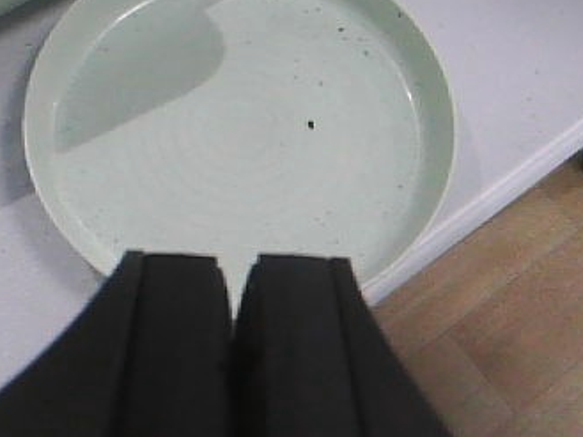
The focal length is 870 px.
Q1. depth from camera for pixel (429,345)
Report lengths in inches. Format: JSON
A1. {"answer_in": 46.2}

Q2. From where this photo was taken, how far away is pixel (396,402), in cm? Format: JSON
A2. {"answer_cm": 8.8}

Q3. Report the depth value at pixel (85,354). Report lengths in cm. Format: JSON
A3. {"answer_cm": 8.9}

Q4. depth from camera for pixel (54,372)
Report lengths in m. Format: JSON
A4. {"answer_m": 0.085}

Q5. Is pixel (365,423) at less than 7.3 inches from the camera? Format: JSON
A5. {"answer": true}

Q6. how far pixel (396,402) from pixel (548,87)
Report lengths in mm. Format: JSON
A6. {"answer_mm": 353}

